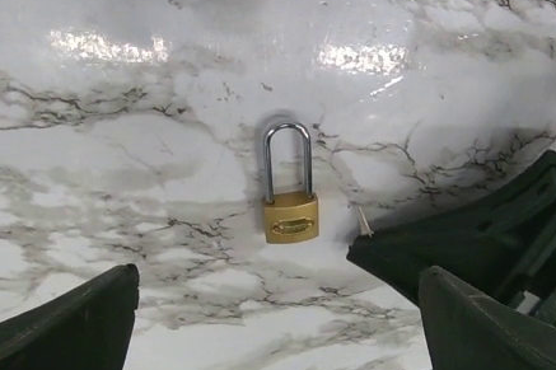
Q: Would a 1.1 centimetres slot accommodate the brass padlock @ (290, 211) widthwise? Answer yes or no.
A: No.
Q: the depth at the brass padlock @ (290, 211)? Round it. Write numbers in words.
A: Twenty-seven centimetres.
